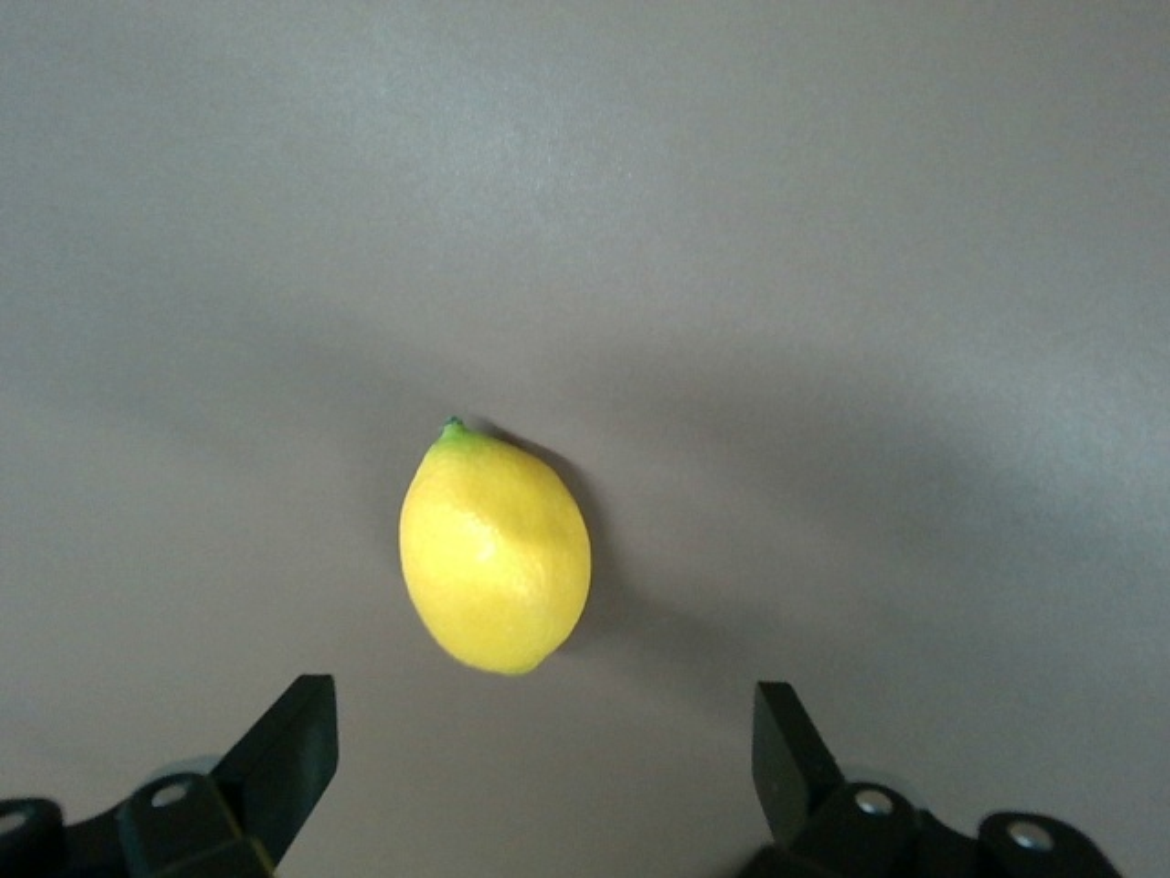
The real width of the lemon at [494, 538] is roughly 7 centimeters.
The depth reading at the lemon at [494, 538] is 23 centimeters.
